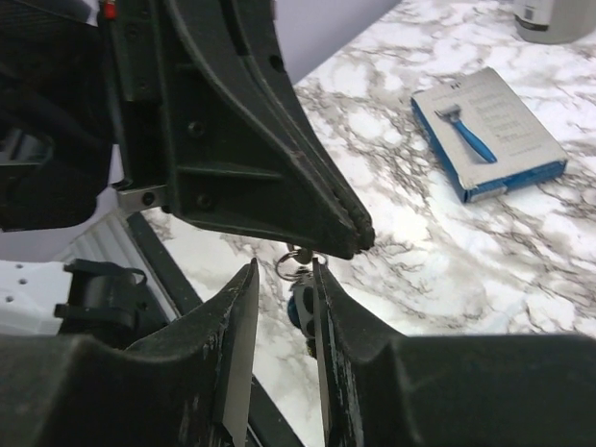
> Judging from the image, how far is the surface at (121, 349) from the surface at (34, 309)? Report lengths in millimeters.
My estimate is 90 mm.
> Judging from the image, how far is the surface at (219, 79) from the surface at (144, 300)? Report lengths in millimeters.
My estimate is 436 mm.
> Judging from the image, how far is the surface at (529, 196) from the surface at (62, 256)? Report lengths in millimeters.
My estimate is 696 mm.
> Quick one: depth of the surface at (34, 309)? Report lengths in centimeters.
The surface at (34, 309) sits about 32.3 cm away.
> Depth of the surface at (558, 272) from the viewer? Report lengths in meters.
Estimated at 0.368 m.
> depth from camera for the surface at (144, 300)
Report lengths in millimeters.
Estimated at 499 mm.
